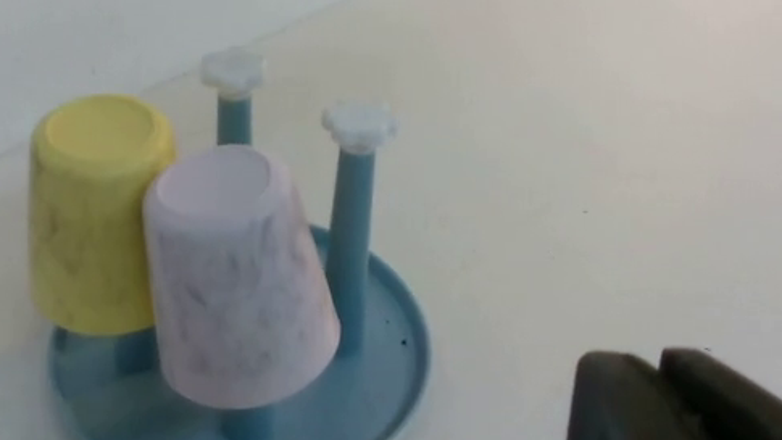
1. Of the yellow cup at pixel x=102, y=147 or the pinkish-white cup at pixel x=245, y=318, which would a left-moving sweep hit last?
The yellow cup.
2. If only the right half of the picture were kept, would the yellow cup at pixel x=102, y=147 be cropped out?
Yes.
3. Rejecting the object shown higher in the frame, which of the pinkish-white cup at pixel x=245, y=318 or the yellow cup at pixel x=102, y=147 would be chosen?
The pinkish-white cup.
